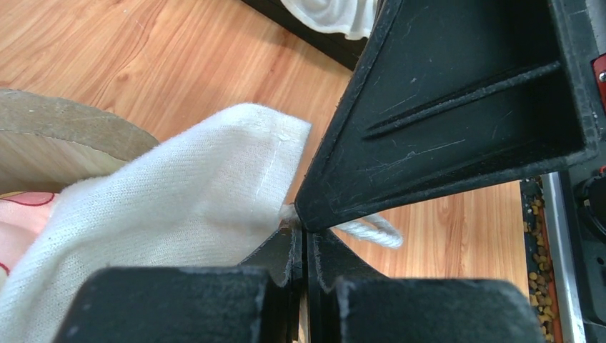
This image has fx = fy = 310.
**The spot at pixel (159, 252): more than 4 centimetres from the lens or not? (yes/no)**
yes

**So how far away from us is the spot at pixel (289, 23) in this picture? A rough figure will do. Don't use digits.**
thirty-one centimetres

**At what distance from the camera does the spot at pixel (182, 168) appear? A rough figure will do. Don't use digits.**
nine centimetres

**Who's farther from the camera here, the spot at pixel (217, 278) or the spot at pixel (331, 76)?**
the spot at pixel (331, 76)

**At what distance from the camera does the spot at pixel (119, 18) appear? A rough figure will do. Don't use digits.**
twenty-nine centimetres

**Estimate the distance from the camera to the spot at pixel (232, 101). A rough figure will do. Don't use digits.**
twenty-seven centimetres

